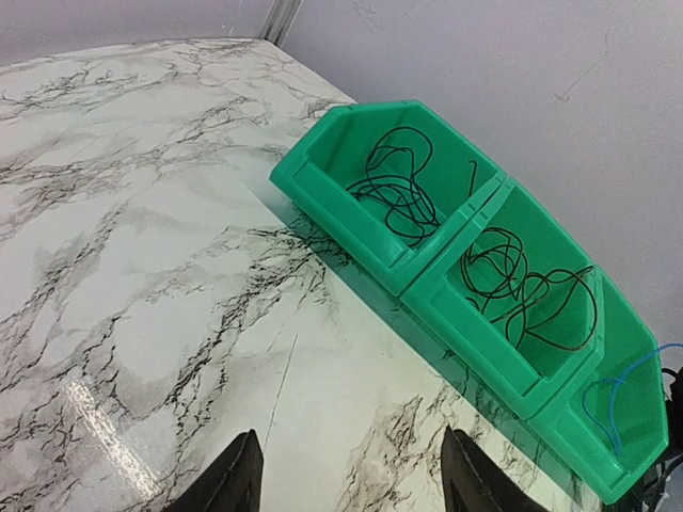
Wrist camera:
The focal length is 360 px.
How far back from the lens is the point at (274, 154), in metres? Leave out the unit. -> 0.31
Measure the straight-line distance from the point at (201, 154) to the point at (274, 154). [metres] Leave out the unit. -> 0.07
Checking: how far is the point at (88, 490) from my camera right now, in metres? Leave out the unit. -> 0.10
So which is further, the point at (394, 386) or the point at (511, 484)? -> point at (394, 386)
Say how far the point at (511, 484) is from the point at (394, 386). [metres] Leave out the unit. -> 0.15
